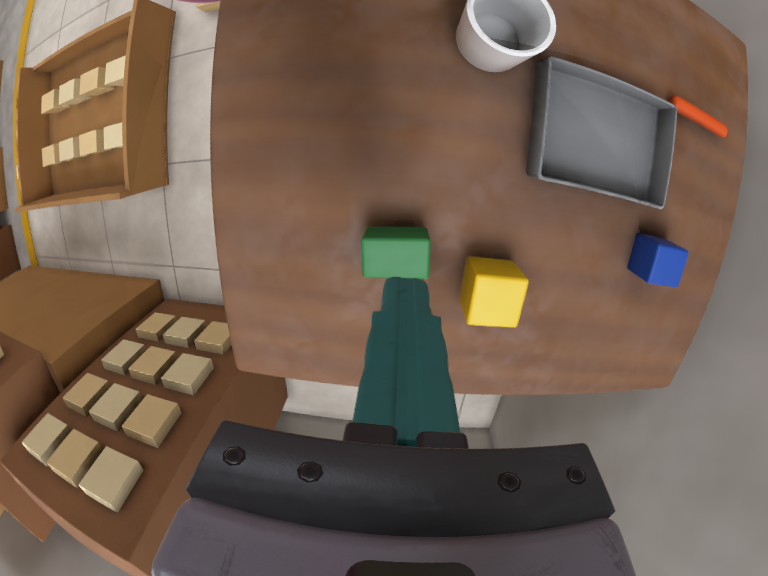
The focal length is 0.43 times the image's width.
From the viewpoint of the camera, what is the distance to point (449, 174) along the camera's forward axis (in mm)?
252

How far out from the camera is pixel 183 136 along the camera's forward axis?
37.46 inches

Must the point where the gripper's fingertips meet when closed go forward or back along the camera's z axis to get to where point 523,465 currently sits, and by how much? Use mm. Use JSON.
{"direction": "back", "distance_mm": 114}

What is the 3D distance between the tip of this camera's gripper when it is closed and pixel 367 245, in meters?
0.085

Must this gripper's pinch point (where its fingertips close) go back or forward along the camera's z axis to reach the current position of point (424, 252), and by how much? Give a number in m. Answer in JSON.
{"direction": "forward", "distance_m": 0.074}

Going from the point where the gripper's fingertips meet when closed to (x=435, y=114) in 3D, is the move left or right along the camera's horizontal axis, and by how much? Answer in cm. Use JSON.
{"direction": "right", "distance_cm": 3.0}

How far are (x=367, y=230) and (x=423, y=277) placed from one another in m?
0.059

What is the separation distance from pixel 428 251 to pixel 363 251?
49 millimetres

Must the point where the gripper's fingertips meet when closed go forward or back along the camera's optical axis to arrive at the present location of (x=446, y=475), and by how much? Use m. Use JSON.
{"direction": "back", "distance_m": 0.115}

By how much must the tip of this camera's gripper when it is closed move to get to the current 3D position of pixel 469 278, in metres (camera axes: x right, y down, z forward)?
(0.059, -0.010, 0.093)

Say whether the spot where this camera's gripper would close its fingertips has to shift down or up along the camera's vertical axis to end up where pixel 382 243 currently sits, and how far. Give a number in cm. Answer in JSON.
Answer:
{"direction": "up", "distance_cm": 3.5}

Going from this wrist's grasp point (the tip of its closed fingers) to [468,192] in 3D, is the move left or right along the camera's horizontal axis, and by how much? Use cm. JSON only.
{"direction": "right", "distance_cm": 5.9}

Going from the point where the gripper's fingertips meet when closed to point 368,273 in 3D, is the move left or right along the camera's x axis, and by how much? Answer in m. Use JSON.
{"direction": "left", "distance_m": 0.023}

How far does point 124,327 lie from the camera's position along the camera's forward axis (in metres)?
0.977

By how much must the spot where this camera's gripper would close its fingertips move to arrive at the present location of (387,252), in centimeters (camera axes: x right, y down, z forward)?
(-0.8, -2.9, 7.6)

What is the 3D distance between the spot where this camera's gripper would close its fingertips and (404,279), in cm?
0.9

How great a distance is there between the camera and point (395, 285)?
0.501 feet

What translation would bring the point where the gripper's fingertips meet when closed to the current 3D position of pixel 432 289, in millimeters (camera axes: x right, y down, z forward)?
(33, -1, 128)

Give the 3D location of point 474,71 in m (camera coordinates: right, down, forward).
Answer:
(0.072, -0.172, 0.215)

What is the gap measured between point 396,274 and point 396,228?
4.1cm
